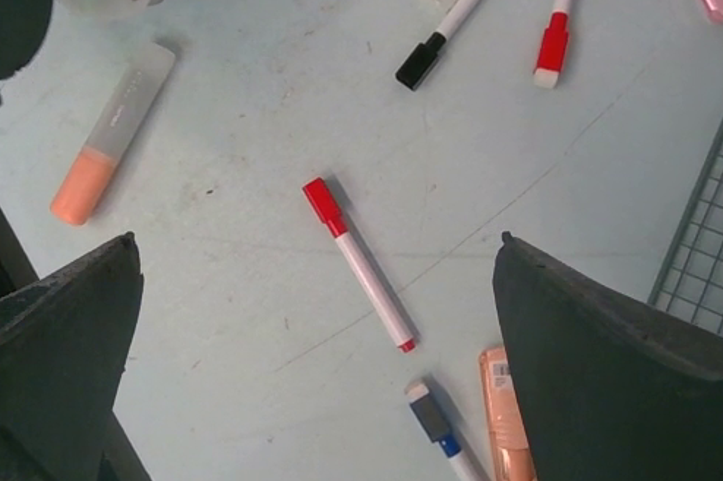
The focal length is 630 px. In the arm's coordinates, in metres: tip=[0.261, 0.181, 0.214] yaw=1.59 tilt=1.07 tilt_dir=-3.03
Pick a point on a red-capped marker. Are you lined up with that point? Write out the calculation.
Red-capped marker: at (363, 268)
Where the gripper would land if it went straight down: (383, 269)
Error right in the picture ≈ -0.009 m
Error up in the picture ≈ 0.000 m
Picture right, in the arm's axes = (cos(yaw), sin(yaw)) = (cos(1.59), sin(1.59)) = (-0.019, 1.000)
Picture up, in the arm's axes = (-sin(yaw), cos(yaw)) = (-1.000, -0.019)
Move = error right × picture right + error up × picture up = -0.009 × (-0.019, 1.000) + 0.000 × (-1.000, -0.019) = (0.000, -0.009) m
New position = tip + move = (0.261, 0.181) + (0.000, -0.009) = (0.261, 0.172) m
Length of the move = √(0.000² + (-0.009)²) = 0.009 m
Lined up (within 0.02 m)? 0.009 < 0.02, so yes
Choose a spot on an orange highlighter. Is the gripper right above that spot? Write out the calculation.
Orange highlighter: at (111, 136)
Where the gripper would land if it went straight down: (383, 269)
Error right in the picture ≈ -0.157 m
Error up in the picture ≈ 0.078 m
Picture right, in the arm's axes = (cos(yaw), sin(yaw)) = (cos(1.59), sin(1.59)) = (-0.019, 1.000)
Picture up, in the arm's axes = (-sin(yaw), cos(yaw)) = (-1.000, -0.019)
Move = error right × picture right + error up × picture up = -0.157 × (-0.019, 1.000) + 0.078 × (-1.000, -0.019) = (-0.075, -0.158) m
New position = tip + move = (0.261, 0.181) + (-0.075, -0.158) = (0.186, 0.023) m
Length of the move = √((-0.075)² + (-0.158)²) = 0.175 m
Lined up (within 0.02 m)? 0.175 ≥ 0.02, so no
